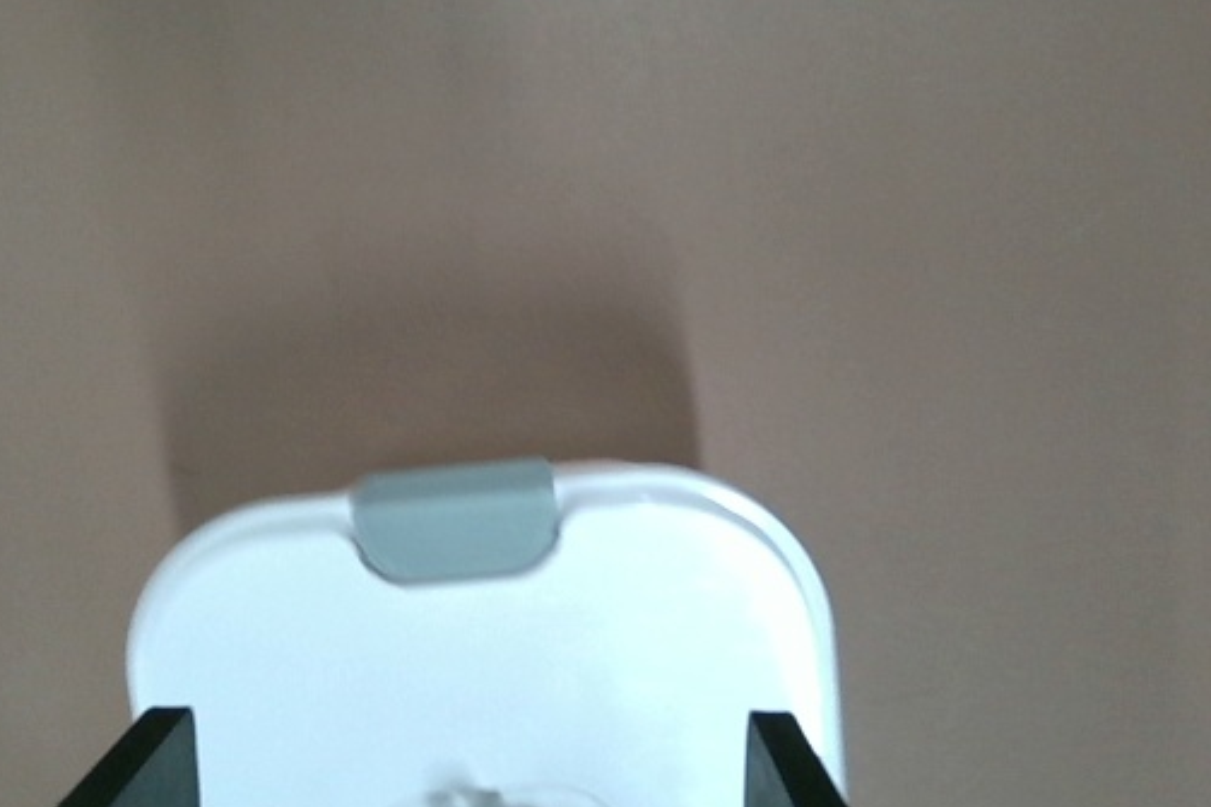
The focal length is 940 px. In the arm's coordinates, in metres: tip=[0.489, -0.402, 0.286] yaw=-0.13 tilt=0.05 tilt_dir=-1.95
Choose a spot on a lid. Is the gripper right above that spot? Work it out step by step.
Lid: pixel (470, 685)
Spot straight below the gripper: (503, 547)
Offset right in the image ~ -0.012 m
Offset up in the image ~ -0.049 m
Image right, in the arm's axes = (cos(yaw), sin(yaw)) = (cos(-0.13), sin(-0.13)) = (0.992, -0.130)
Image up, in the arm's axes = (-sin(yaw), cos(yaw)) = (0.130, 0.992)
Move = offset right * image right + offset up * image up = -0.012 * (0.992, -0.130) + (-0.049) * (0.130, 0.992) = (-0.018, -0.047) m
Target = tip + move = (0.489, -0.402) + (-0.018, -0.047) = (0.471, -0.449) m
Length of the move = sqrt((-0.018)**2 + (-0.047)**2) = 0.050 m
Lined up (within 0.02 m)? 0.050 >= 0.02, so no
